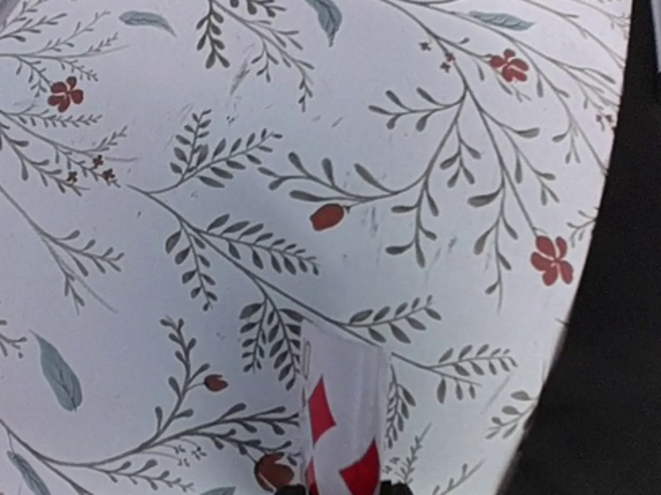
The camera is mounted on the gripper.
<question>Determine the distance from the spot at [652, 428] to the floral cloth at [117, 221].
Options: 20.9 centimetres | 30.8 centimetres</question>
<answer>20.9 centimetres</answer>
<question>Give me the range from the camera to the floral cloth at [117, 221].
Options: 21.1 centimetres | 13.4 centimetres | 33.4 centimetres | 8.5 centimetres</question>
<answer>13.4 centimetres</answer>
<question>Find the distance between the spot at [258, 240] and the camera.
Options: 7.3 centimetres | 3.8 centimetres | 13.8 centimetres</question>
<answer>13.8 centimetres</answer>
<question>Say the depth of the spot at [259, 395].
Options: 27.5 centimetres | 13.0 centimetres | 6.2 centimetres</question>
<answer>13.0 centimetres</answer>
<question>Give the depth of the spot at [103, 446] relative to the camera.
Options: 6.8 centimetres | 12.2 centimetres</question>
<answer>12.2 centimetres</answer>
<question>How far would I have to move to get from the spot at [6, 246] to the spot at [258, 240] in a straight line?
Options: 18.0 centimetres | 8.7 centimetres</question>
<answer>8.7 centimetres</answer>
